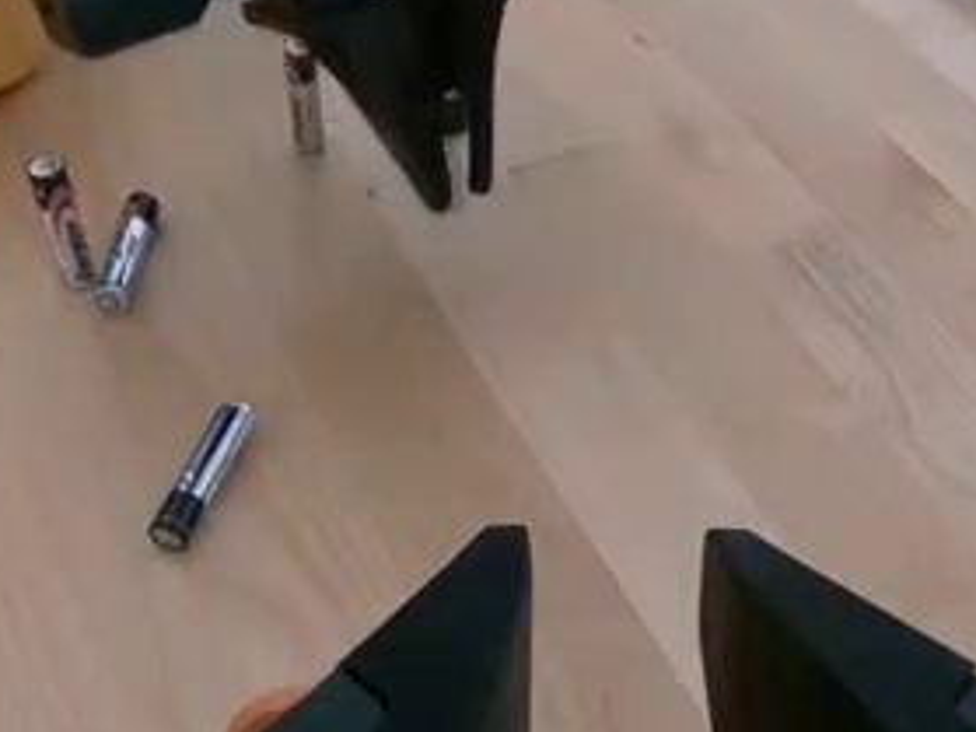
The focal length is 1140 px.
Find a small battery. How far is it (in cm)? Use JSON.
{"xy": [215, 453], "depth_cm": 29.2}
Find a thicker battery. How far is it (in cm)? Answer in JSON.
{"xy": [138, 218], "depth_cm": 34.1}
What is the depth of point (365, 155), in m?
0.39
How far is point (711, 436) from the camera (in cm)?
31.9
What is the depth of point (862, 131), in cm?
41.8
